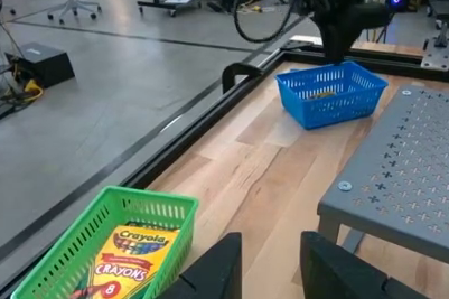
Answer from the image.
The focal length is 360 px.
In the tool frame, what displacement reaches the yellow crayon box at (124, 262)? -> 12.0 cm to the left, 13.6 cm down and 20.2 cm forward
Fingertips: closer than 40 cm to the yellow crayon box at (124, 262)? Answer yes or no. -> yes
